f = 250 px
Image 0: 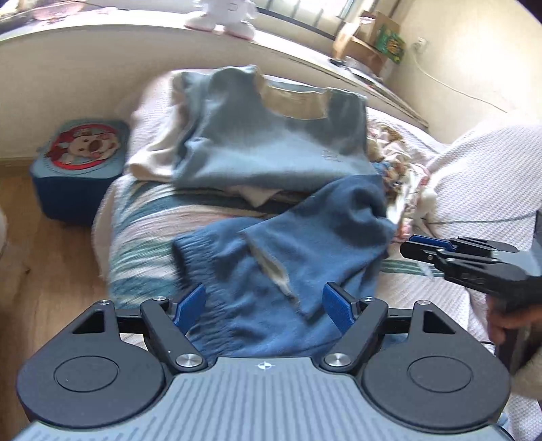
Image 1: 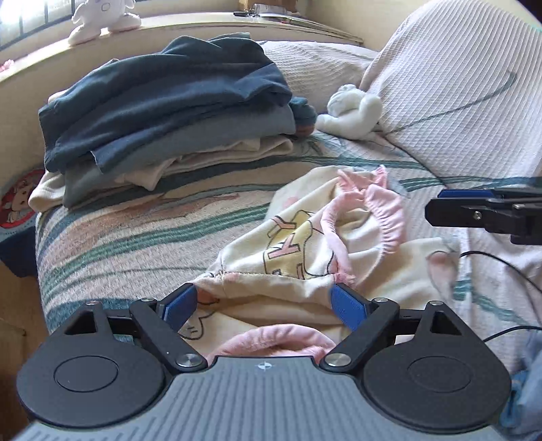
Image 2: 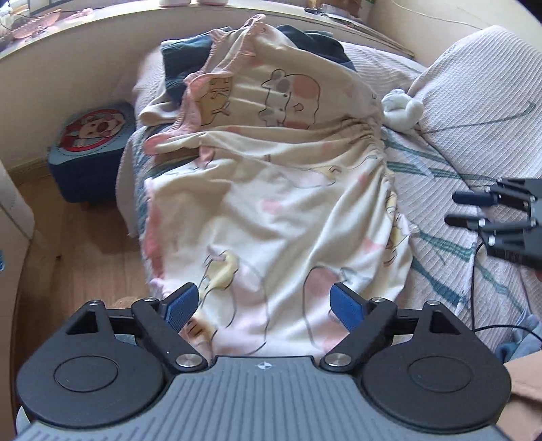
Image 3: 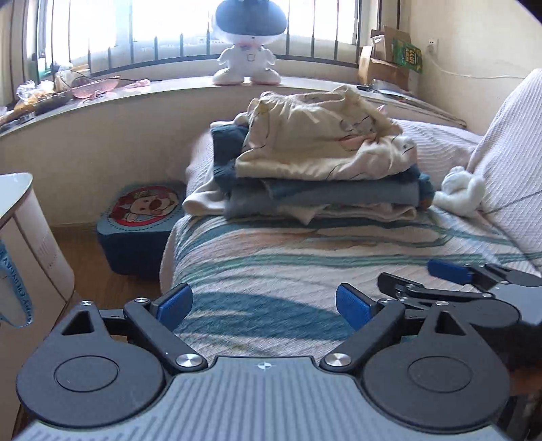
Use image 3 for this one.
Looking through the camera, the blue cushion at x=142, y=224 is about 23 inches away.
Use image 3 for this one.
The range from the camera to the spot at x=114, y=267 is 24 inches.
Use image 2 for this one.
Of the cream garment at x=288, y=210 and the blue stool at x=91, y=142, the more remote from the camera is the blue stool.
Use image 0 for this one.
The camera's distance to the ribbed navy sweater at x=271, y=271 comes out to 9 inches.
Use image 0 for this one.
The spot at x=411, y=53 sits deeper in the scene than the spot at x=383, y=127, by 15 inches.
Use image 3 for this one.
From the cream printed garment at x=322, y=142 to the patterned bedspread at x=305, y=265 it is 7 inches.
